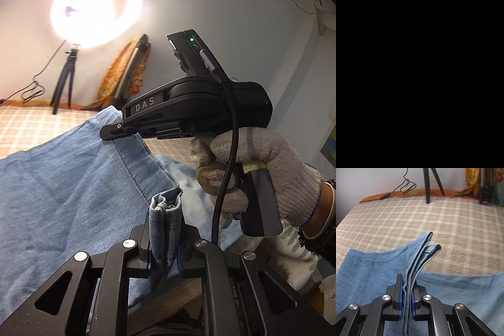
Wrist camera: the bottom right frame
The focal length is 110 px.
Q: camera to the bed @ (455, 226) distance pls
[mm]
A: ~275 mm
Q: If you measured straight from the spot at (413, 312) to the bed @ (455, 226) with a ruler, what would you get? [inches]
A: ~10.1 in
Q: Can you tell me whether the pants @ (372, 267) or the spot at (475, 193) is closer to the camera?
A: The pants @ (372, 267)
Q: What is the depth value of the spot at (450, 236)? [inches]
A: ~10.2 in
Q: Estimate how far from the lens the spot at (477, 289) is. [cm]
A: ~18.1 cm
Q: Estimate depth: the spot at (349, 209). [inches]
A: ~29.0 in
